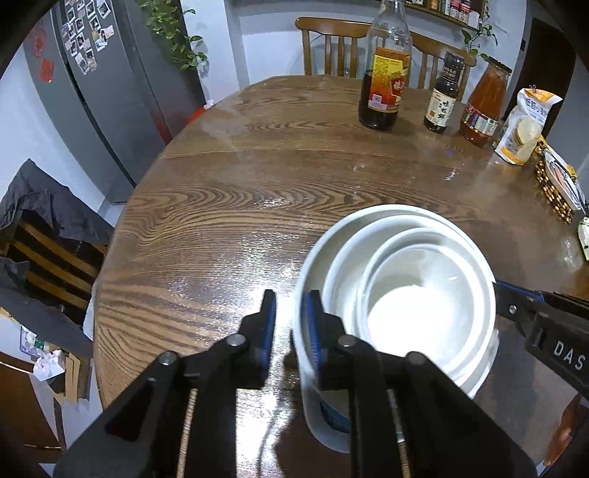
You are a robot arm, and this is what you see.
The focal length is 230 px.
**Question:** What's the 3D distance the spot at pixel (343, 284) to the spot at pixel (399, 221)? [millimeters]
**Answer:** Best guess: 54 mm.

**Question:** is the spot at pixel (399, 221) further away than 200 mm from cam
Answer yes or no.
**Answer:** no

**Question:** Which is the closer of the two, the spot at pixel (460, 314) or the spot at pixel (419, 109)?
**Answer:** Closer: the spot at pixel (460, 314)

**Question:** Distance, the spot at pixel (391, 60) to the spot at pixel (419, 109)? [millimeters]
**Answer:** Close to 214 mm.

**Question:** Is the spot at pixel (391, 60) more than 95 mm from where the picture was taken? Answer yes or no.
**Answer:** yes

**Question:** camera to the spot at pixel (343, 284) longer than camera to the spot at pixel (143, 243)? Answer yes or no.
**Answer:** no

